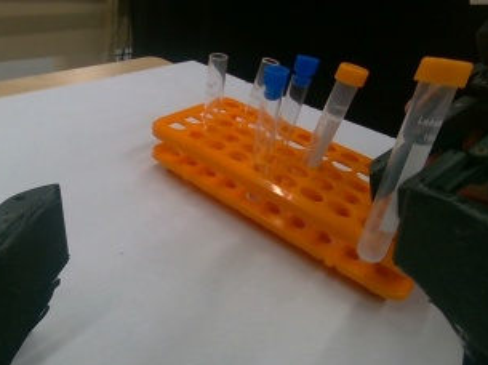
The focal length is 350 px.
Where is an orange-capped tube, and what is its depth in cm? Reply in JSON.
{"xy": [352, 74], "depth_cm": 24.7}
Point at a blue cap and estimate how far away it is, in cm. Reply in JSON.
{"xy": [277, 72], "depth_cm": 22.9}
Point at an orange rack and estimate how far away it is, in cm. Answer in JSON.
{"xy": [309, 207], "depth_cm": 24.6}
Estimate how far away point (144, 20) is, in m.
1.409
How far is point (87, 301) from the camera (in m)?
0.212
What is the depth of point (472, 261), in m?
0.072
